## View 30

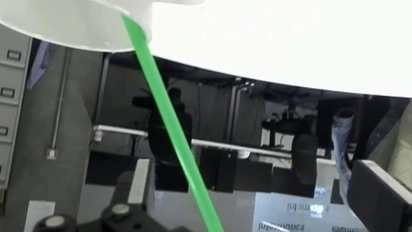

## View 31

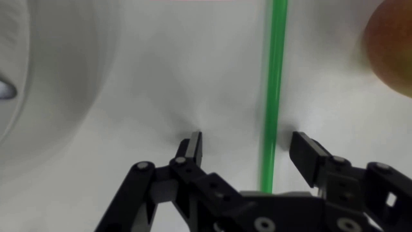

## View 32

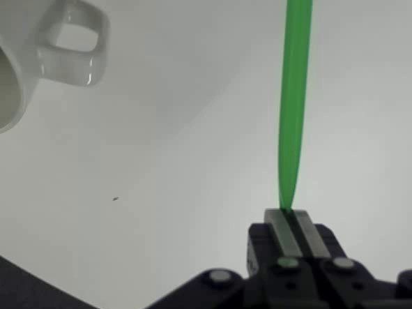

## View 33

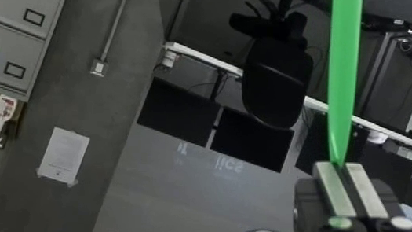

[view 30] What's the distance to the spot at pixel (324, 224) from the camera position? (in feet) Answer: 16.6 ft
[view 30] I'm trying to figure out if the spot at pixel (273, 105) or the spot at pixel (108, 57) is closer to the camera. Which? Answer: the spot at pixel (108, 57)
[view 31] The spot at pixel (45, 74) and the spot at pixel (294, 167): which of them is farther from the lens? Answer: the spot at pixel (294, 167)
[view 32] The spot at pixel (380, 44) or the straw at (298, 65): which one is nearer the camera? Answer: the straw at (298, 65)
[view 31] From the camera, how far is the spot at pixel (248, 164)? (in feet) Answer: 0.6 ft
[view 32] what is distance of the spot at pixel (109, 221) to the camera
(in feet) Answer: 1.5 ft
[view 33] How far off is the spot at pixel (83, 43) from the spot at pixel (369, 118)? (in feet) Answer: 7.3 ft
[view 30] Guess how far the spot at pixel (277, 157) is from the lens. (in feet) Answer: 14.1 ft
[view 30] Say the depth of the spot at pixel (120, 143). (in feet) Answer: 11.7 ft
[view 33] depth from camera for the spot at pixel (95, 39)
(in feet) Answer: 10.3 ft
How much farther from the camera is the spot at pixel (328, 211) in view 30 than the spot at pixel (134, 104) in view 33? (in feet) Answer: 6.1 ft
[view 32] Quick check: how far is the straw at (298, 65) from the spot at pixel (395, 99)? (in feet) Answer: 0.6 ft
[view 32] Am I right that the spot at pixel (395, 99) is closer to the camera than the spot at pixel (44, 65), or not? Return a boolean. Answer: false
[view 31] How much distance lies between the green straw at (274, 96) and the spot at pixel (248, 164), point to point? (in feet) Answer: 0.2 ft
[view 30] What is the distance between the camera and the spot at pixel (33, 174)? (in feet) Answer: 9.5 ft
